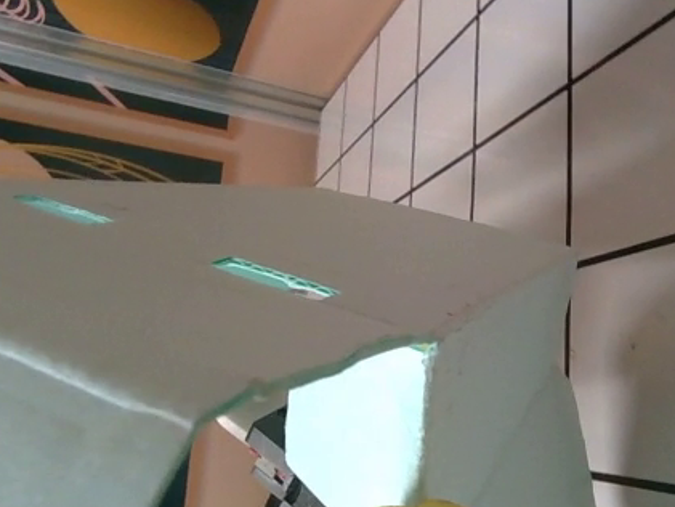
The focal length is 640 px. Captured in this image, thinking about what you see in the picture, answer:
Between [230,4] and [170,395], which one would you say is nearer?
[170,395]

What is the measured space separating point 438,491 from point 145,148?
0.794 meters

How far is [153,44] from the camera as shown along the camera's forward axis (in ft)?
2.670

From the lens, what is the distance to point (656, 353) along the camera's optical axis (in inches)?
9.73

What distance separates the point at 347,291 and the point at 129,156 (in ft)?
2.569

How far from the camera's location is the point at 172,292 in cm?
8.9

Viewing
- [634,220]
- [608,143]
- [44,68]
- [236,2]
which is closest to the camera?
[634,220]

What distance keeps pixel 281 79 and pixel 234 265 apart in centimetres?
78.0

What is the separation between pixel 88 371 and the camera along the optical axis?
0.202 ft

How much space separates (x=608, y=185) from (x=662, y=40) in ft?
0.217

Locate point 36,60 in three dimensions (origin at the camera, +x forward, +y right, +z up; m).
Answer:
(0.810, -0.357, 0.228)

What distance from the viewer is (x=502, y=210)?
1.245 feet

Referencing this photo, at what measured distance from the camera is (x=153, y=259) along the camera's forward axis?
0.104 metres

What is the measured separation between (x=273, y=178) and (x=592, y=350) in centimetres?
65.0

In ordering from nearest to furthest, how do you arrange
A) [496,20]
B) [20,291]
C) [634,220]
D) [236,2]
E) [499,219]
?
[20,291] → [634,220] → [499,219] → [496,20] → [236,2]

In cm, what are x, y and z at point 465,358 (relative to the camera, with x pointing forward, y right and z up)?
(11.3, 2.3, -1.9)

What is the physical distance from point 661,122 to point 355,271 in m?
0.208

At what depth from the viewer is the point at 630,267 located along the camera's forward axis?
270 millimetres

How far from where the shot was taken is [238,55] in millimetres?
813

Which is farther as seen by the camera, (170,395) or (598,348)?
(598,348)

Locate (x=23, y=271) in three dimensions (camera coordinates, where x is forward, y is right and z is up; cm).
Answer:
(8.6, -4.1, -0.3)

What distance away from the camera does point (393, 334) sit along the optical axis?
90 millimetres

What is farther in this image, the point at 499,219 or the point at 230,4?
the point at 230,4
